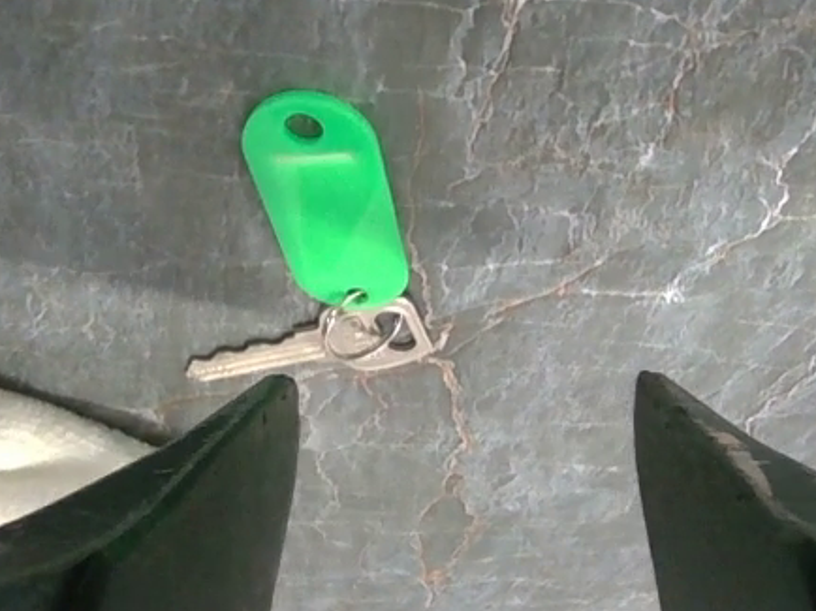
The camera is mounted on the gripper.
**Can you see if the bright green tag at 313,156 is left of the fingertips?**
yep

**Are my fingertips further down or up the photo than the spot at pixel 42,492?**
Up.

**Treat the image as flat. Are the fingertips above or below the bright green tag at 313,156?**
Below.

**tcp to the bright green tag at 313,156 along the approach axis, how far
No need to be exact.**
Roughly 0.02 meters.

